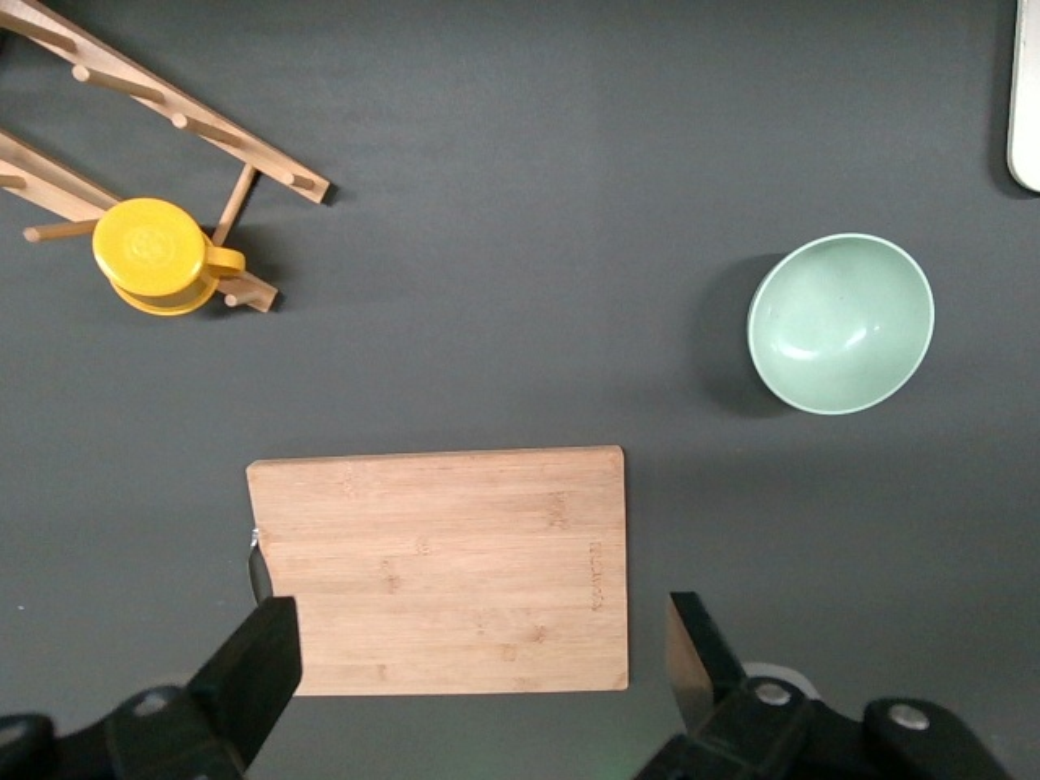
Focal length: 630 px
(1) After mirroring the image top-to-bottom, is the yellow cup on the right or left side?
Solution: Left.
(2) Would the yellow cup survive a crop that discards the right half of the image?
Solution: Yes.
